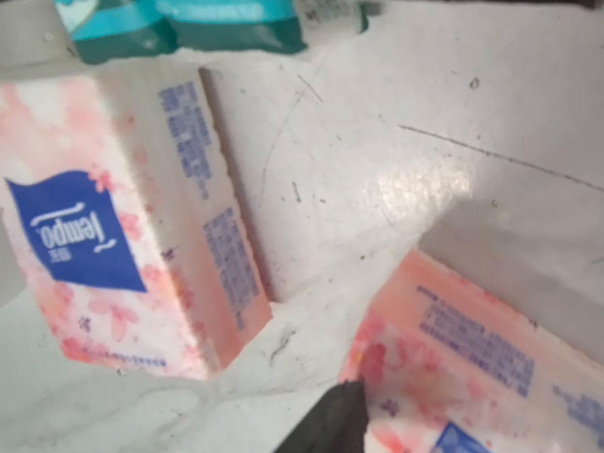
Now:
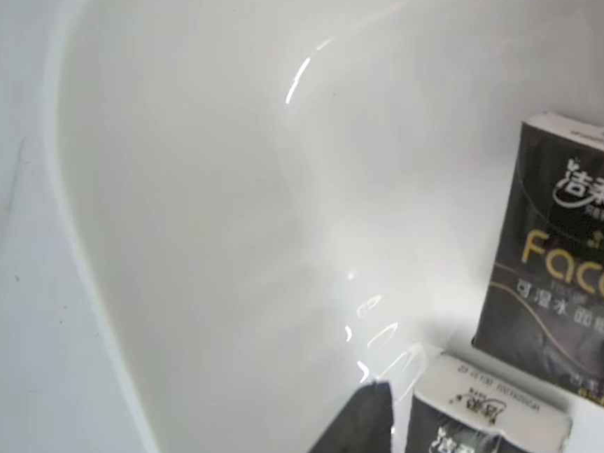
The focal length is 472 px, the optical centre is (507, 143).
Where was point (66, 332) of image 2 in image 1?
out of view
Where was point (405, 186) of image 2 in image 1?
out of view
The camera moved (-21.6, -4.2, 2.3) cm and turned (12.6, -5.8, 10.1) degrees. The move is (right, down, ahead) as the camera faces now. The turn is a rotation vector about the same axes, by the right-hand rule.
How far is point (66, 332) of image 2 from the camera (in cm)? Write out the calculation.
Match in image 1: out of view, so can't triangulate
Estimated depth: about 24.1 cm
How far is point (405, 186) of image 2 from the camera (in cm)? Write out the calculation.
Match in image 1: out of view, so can't triangulate
Estimated depth: about 15.1 cm
